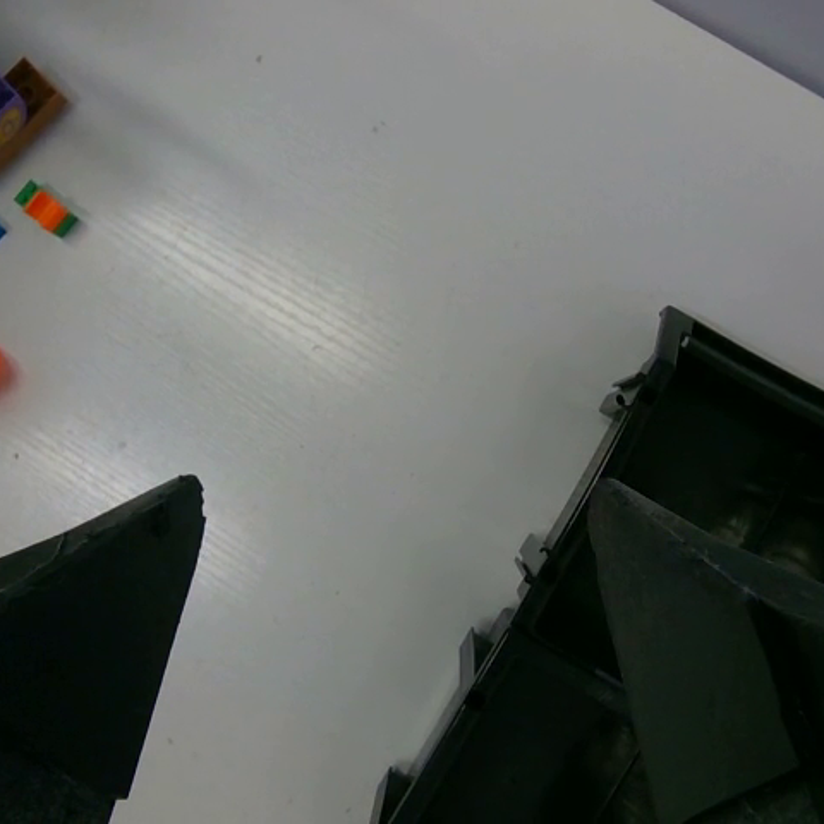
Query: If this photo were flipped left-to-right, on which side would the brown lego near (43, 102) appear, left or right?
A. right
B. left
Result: A
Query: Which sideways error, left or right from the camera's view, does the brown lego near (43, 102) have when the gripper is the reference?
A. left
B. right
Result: A
